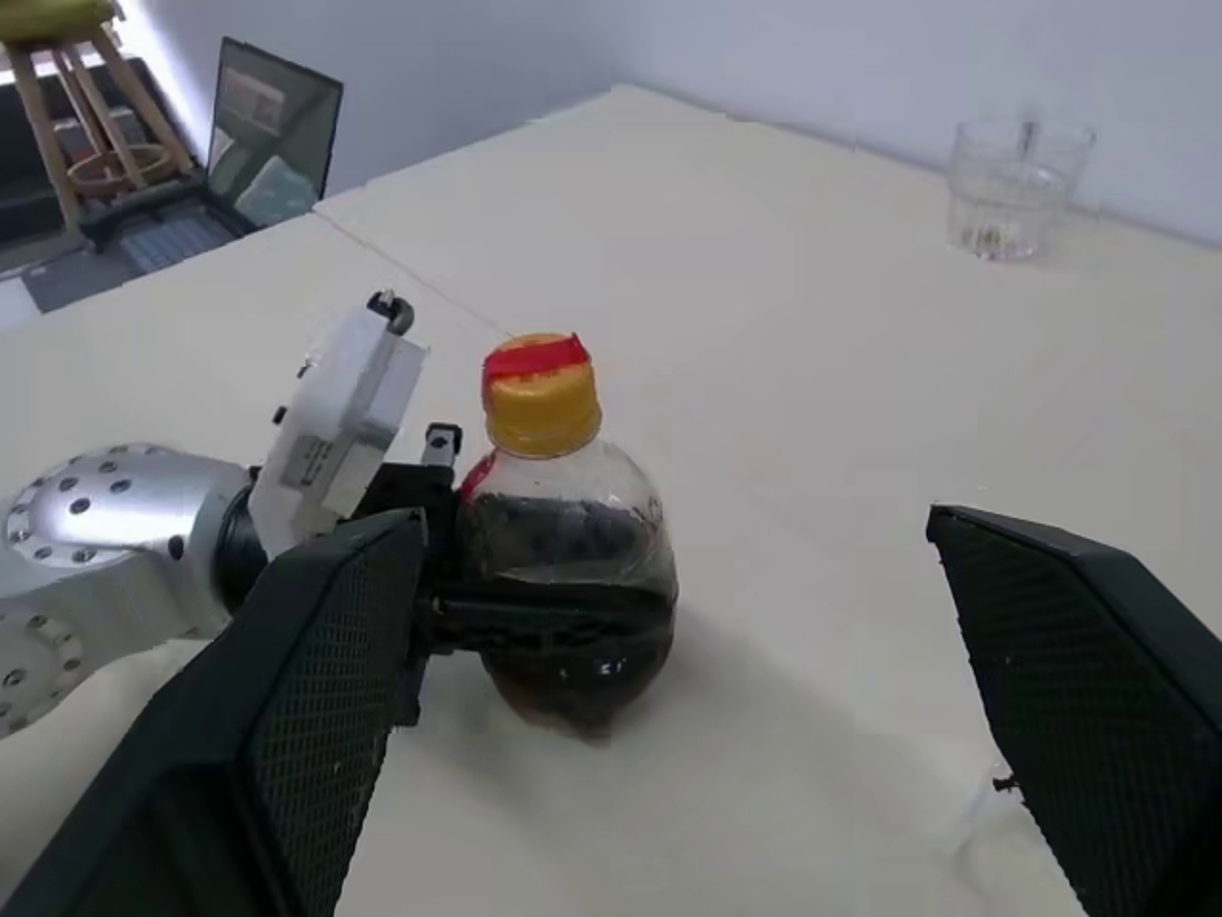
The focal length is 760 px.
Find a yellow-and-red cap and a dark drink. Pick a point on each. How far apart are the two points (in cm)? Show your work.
Yellow-and-red cap: pixel (541, 394), depth ~ 19.4 cm
Dark drink: pixel (585, 682), depth ~ 23.9 cm
Offset in the image plane ~ 8.8 cm
Depth offset = 23.9 - 19.4 = 4.5 cm
Straight-line distance = sqrt(offset in the image plane**2 + depth offset**2) = sqrt(8.8**2 + 4.5**2) = 9.9 cm
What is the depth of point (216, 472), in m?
0.248
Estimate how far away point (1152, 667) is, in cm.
6.3
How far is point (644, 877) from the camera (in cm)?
24.9
